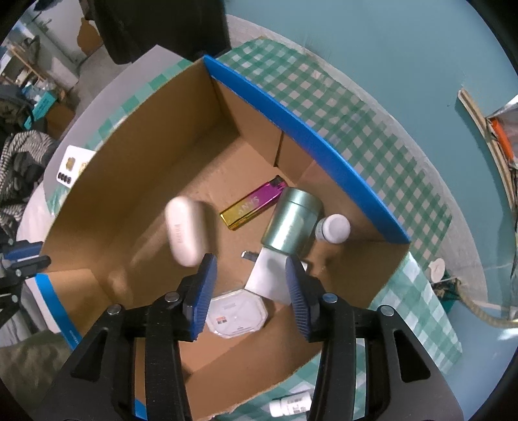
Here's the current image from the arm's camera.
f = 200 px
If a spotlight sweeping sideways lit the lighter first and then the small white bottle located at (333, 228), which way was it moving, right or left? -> right
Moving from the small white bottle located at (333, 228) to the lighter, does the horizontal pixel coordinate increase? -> no
